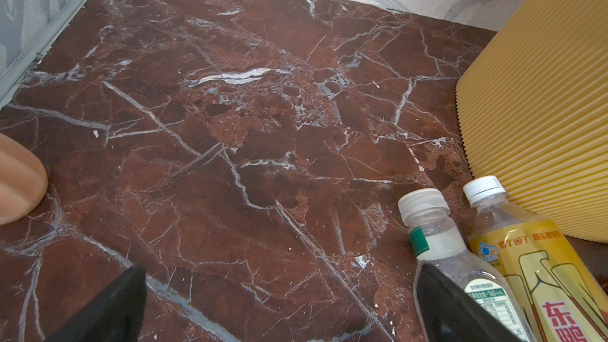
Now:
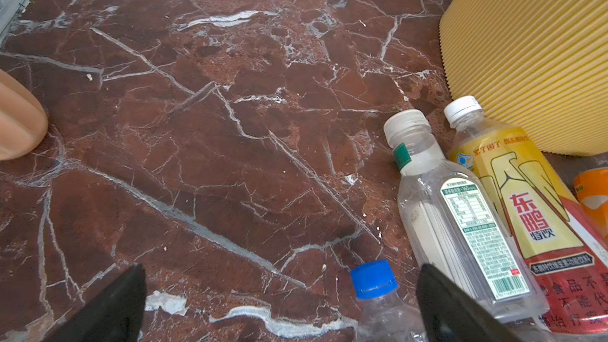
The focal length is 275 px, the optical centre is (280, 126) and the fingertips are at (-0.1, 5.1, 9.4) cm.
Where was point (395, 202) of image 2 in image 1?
[411, 291]
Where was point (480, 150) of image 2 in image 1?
[506, 243]
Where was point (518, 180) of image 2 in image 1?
[552, 285]
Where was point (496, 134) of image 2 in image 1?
[523, 227]
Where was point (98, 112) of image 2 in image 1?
[101, 173]
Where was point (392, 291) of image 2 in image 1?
out of view
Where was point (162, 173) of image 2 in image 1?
[160, 245]
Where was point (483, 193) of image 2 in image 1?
[510, 297]
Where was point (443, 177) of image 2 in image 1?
[466, 276]
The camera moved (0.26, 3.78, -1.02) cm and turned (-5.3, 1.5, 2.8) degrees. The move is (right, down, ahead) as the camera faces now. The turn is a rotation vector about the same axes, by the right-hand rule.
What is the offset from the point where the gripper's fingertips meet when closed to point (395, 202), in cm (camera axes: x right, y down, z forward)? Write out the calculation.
Match in image 1: (411, 291)
Lens distortion: small, but non-square pixels can throw off triangulation
Depth by eye ~ 26.5 cm
Right of the camera ~ 11.2 cm
Down from the camera ~ 6.9 cm
Offset = (right, down, depth) - fingertips = (11.2, 6.9, 26.5) - (-0.1, 5.1, 9.4) = (11.3, 1.8, 17.1) cm
Between the fingers? no
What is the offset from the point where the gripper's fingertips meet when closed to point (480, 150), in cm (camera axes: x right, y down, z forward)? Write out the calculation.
Match in image 1: (506, 243)
Lens distortion: small, but non-square pixels can throw off triangulation
Depth by eye ~ 24.2 cm
Right of the camera ~ 17.7 cm
Down from the camera ~ 2.0 cm
Offset = (right, down, depth) - fingertips = (17.7, 2.0, 24.2) - (-0.1, 5.1, 9.4) = (17.8, -3.1, 14.8) cm
Between the fingers? no
